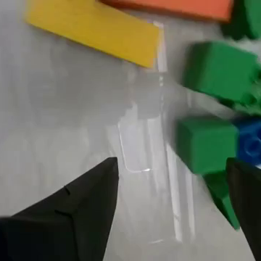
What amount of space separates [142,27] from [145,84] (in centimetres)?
3.8

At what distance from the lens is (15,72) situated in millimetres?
145

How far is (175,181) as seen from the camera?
7.23 inches

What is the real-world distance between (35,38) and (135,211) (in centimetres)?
14.0

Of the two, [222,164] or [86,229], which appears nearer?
[86,229]

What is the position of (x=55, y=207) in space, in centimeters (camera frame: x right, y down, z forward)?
(-2.0, 2.0, 6.4)

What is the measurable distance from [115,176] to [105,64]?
81mm

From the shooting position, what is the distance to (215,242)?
0.208 meters

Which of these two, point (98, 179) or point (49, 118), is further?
point (49, 118)

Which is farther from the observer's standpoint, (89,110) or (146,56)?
(89,110)

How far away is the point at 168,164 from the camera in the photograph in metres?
0.178

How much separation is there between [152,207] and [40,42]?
14.1 cm

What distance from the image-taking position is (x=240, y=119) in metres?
0.171

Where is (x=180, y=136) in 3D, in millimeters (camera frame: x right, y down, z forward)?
(35, 4, 164)

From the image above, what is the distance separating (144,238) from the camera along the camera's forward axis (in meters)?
0.195

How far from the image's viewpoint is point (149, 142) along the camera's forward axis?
17.1 cm

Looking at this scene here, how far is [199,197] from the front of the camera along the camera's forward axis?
19.1cm
